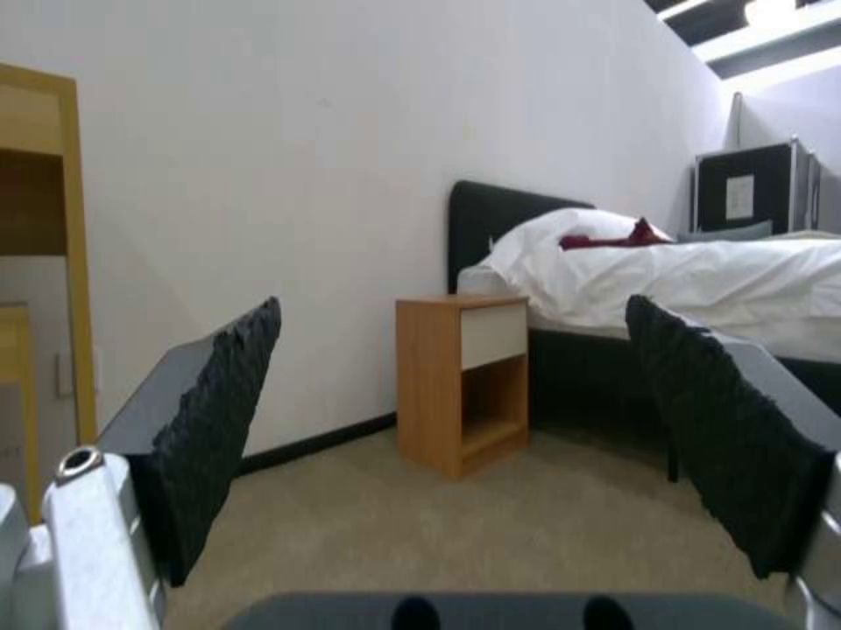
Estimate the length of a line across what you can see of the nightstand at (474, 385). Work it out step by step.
Physical size ~ 49.0 cm
Edge pixels: (398, 387), (527, 385)
Apparent size = sqrt((527 - 398)**2 + (387 - 385)**2) = 129 px
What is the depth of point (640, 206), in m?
3.378
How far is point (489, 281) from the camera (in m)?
1.770
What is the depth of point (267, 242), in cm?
149.5
